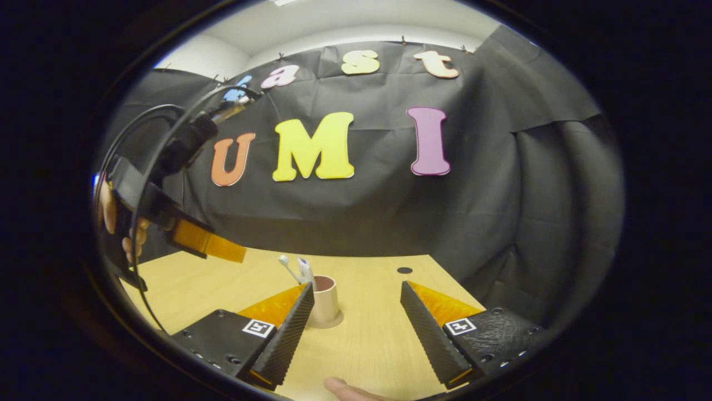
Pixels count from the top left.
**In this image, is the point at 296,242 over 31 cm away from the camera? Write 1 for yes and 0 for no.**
1

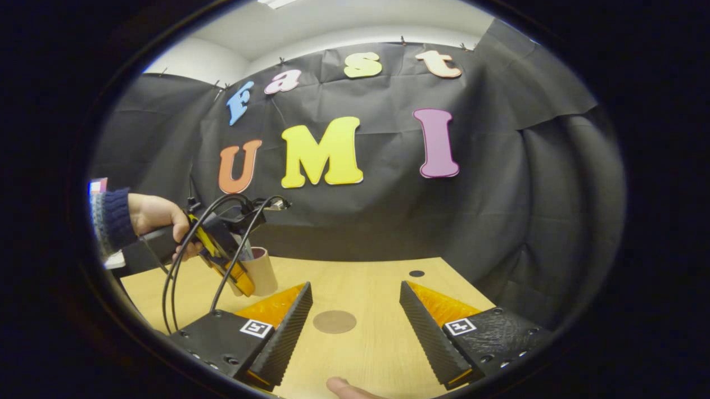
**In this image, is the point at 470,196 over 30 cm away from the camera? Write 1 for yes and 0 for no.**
1

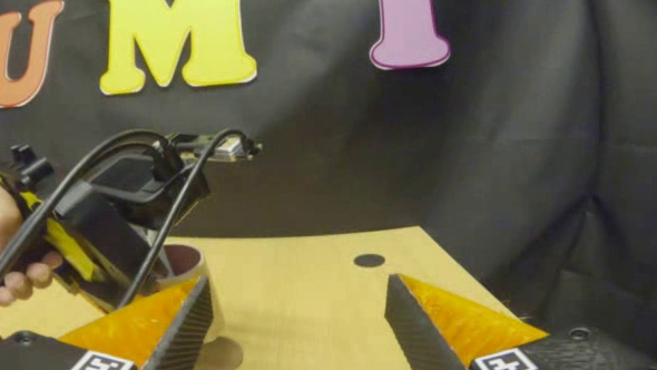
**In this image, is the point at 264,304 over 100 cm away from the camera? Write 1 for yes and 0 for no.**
0

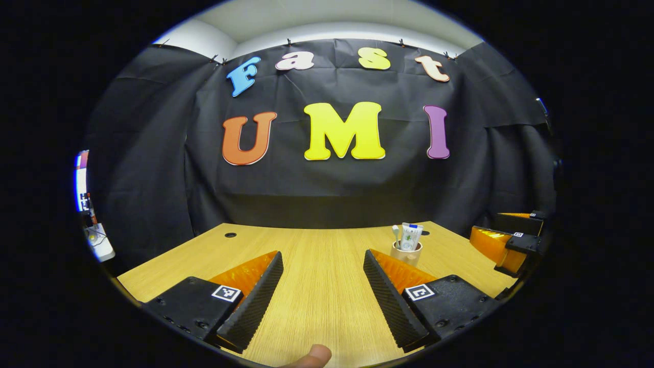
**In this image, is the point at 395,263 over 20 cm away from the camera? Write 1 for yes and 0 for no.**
0

